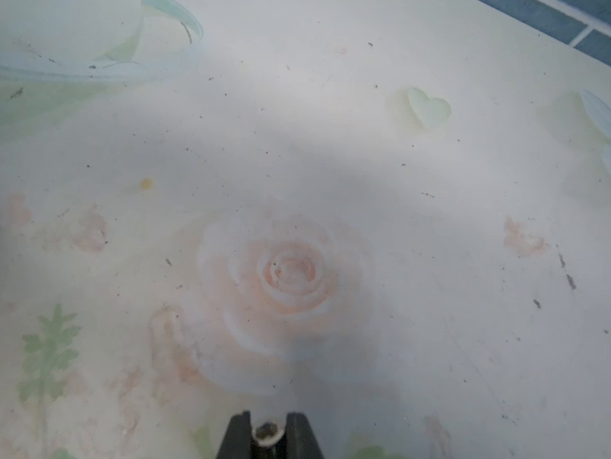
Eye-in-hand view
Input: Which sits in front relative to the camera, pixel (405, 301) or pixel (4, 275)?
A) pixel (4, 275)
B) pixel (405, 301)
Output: A
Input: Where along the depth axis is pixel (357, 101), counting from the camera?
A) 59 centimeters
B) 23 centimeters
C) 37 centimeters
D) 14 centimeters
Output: B
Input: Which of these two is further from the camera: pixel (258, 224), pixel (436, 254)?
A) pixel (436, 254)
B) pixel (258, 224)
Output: A
